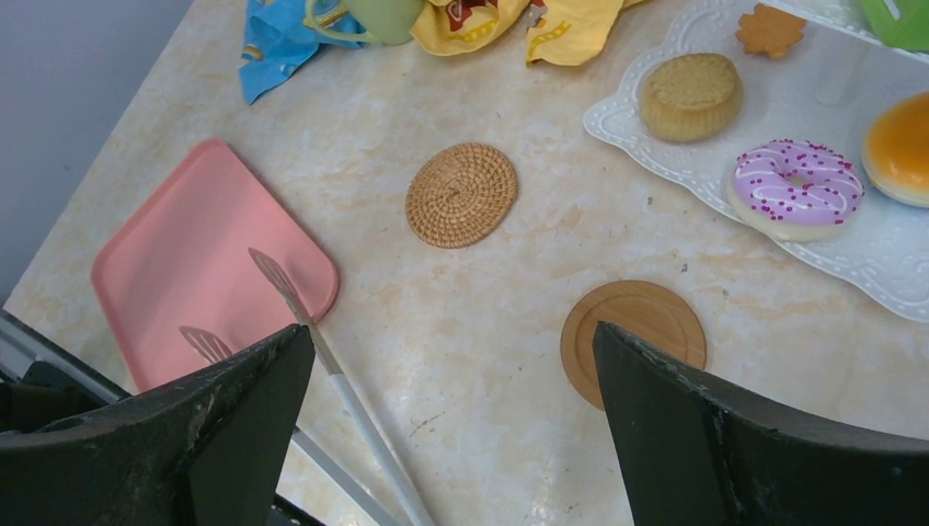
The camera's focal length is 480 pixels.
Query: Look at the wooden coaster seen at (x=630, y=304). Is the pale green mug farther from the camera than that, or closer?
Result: Farther
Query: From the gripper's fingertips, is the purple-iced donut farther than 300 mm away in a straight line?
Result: No
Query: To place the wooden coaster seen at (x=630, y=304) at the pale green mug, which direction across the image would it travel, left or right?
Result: Left
